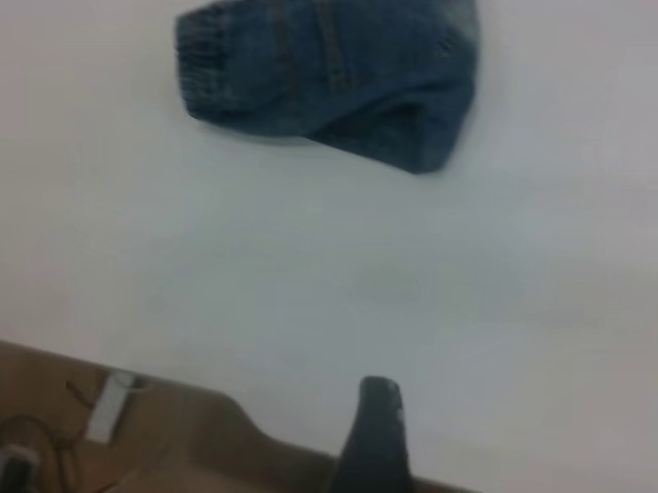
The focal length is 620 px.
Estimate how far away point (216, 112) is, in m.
0.616
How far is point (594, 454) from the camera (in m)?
0.440
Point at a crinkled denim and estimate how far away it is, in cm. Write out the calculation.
Position in the image: (366, 77)
Opposite edges: (180, 86), (474, 86)
Span in pixels = 474 − 180 = 294 px
Physical span ≈ 28.2 cm
Depth = focal length × physical span / span in pixels = 620 × 28.2 / 294 = 59.5 cm
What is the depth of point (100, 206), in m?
0.639
